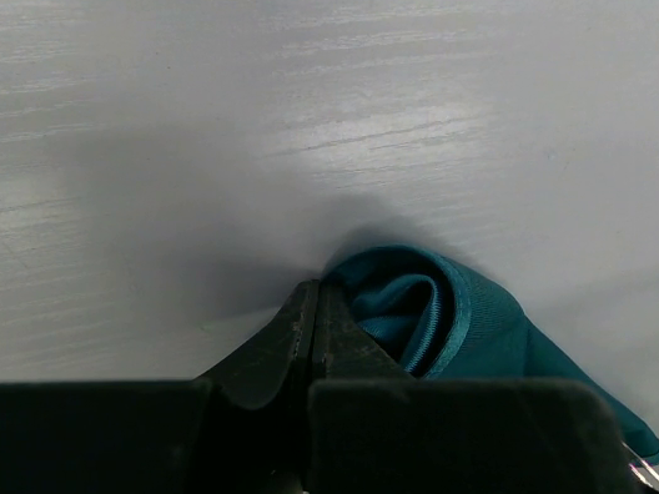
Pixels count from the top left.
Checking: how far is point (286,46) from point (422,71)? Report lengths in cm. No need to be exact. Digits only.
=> 4
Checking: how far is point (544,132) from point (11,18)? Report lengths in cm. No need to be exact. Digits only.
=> 14
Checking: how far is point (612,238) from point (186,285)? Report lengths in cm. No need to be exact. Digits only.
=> 16
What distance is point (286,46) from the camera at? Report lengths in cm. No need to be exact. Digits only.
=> 11
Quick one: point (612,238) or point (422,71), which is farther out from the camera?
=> point (612,238)
